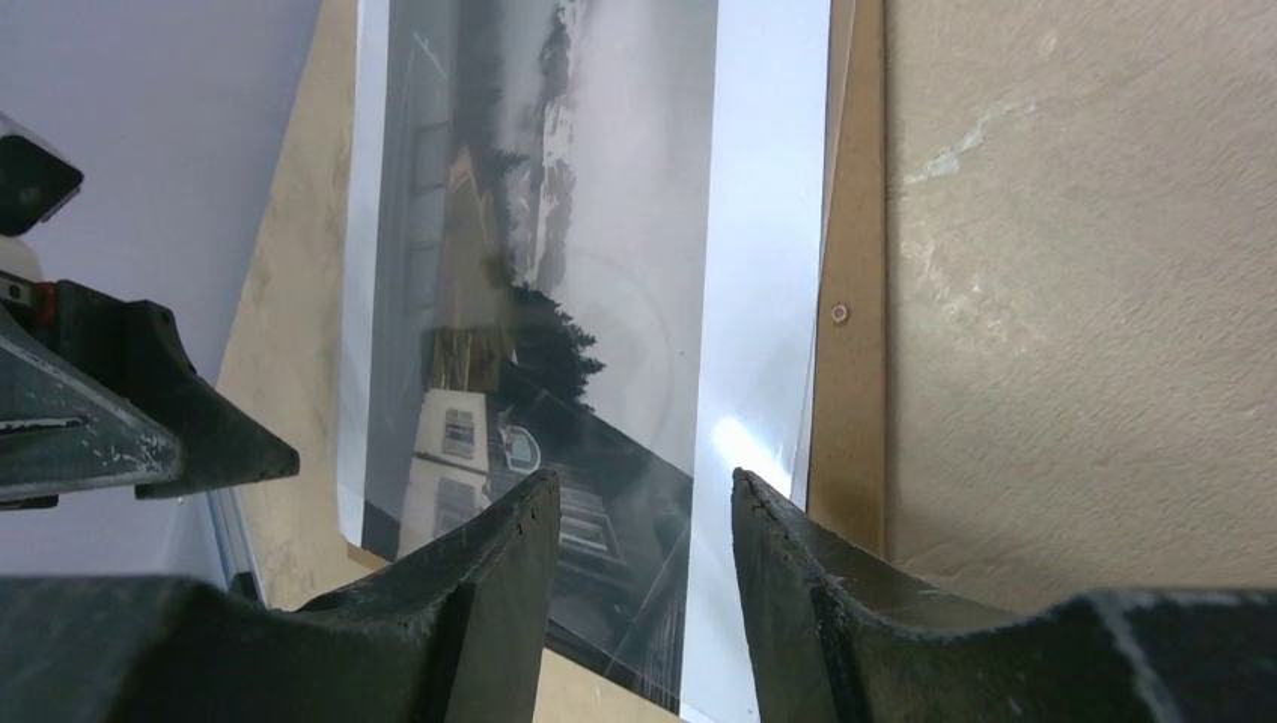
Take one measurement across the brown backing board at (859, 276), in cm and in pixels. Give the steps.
Physical size ≈ 1.5 cm
Edges: (822, 276), (884, 277)
Apparent size = sqrt((884 - 822)^2 + (277 - 276)^2) = 62 px
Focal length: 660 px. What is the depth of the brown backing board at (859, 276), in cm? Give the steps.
Depth = focal length * physical size / apparent size = 660 * 1.5 / 62 = 16.0 cm
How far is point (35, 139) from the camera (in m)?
0.277
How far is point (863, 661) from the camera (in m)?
0.054
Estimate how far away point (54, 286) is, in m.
0.286
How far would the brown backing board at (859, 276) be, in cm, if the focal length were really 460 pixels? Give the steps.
Depth = focal length * physical size / apparent size = 460 * 1.5 / 62 = 11.1 cm
